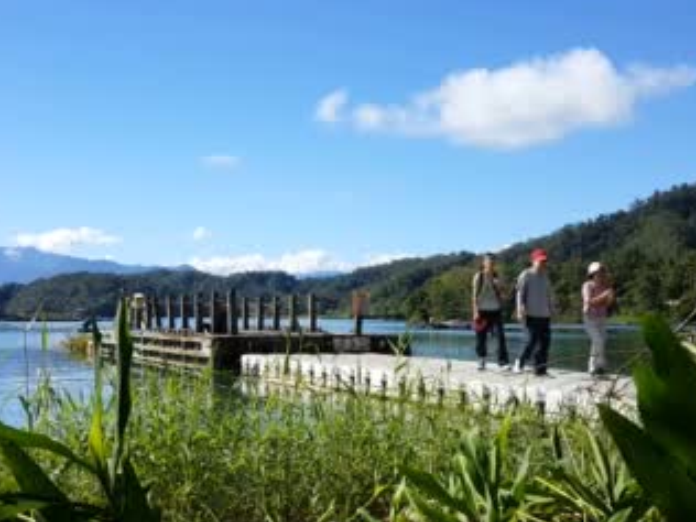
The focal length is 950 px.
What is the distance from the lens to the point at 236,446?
4705mm

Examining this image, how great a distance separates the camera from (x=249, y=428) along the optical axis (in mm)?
5152

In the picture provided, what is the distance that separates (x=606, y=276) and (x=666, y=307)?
12.2 m

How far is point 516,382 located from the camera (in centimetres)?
1262

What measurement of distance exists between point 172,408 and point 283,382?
1.15m

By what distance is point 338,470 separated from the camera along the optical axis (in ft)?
14.7

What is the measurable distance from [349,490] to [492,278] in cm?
1184

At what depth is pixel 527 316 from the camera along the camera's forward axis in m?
14.9

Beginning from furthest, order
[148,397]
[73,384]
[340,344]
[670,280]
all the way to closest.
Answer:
[340,344], [73,384], [148,397], [670,280]

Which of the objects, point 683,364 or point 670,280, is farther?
point 670,280

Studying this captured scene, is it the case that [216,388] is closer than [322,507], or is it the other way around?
[322,507]

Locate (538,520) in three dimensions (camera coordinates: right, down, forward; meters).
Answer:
(0.18, 0.24, 0.89)

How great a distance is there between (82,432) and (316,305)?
30.8 metres

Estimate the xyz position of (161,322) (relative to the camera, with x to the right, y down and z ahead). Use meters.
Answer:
(-9.22, 3.05, 46.78)

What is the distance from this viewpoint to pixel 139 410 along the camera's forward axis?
190 inches

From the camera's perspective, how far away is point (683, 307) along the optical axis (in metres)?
1.23

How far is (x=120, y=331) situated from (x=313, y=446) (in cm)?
423

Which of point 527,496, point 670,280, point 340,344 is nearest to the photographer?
point 527,496

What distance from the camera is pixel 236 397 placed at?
600 cm

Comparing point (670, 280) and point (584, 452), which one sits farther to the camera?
point (670, 280)

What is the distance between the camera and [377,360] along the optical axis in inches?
766

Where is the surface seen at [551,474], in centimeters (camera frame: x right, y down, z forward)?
(21, 22, 97)

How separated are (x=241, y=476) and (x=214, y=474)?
0.13 m
